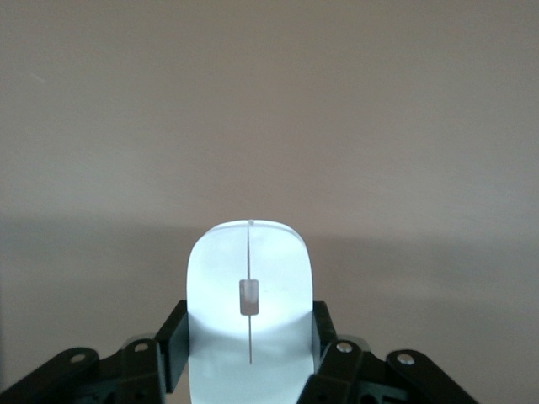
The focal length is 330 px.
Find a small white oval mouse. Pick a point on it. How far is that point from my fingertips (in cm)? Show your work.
Where the fingertips would meet: at (251, 328), depth ≈ 16.4 cm
Small white oval mouse: at (249, 278), depth ≈ 13.7 cm
Ahead = object depth - fingertip depth = 13.7 - 16.4 = -2.7 cm
Right of the fingertips ≈ 0.1 cm
Down from the fingertips ≈ -3.2 cm
Total distance = √(ahead² + right² + down²) = √((-2.7)² + 0.1² + (-3.2)²) = 4.2 cm
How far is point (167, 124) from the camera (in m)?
0.257
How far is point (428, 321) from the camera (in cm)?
25.3
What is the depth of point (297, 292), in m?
0.139
